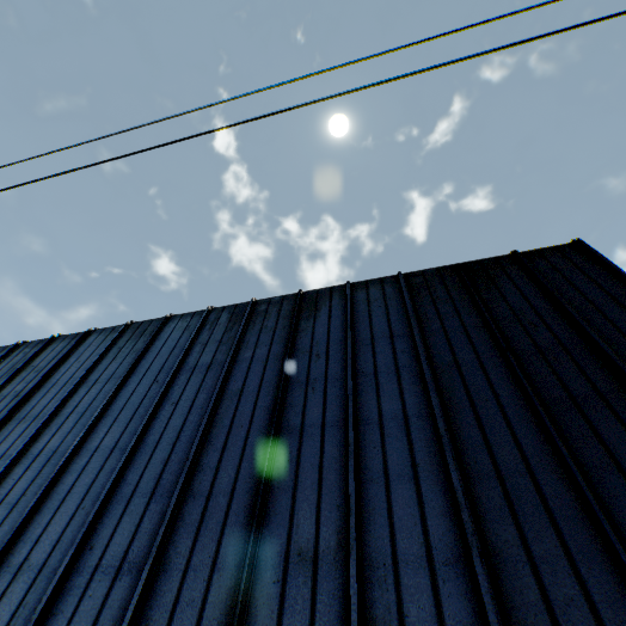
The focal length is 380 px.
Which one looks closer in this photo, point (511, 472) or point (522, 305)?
point (511, 472)

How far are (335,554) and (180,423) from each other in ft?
13.6

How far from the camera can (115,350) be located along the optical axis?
11.0 metres

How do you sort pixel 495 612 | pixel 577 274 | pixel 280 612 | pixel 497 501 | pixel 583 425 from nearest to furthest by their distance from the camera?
pixel 495 612
pixel 280 612
pixel 497 501
pixel 583 425
pixel 577 274

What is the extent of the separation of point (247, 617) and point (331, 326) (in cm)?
594

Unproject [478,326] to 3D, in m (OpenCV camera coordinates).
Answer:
(3.42, 0.30, 8.04)

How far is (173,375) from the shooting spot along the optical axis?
358 inches

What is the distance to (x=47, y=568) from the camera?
18.7 ft

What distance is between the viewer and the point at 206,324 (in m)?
11.0

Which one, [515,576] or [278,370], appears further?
[278,370]

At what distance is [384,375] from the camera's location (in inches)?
294

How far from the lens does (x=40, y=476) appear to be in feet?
24.2

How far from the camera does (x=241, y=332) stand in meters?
10.00

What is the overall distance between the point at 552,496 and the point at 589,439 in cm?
113

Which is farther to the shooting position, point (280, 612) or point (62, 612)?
point (62, 612)

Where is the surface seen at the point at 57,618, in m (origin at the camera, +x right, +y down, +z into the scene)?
(-3.45, 4.14, 5.03)

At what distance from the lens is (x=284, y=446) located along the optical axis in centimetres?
660

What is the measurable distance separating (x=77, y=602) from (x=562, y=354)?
8492 millimetres

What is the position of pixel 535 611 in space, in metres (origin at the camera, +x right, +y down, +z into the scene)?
(2.31, 3.11, 4.04)

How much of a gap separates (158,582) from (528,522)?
4.89 metres

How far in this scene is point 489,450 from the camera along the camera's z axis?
18.6ft

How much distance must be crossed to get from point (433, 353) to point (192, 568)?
5.47 meters

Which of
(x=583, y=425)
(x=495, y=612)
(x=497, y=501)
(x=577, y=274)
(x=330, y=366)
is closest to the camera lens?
(x=495, y=612)
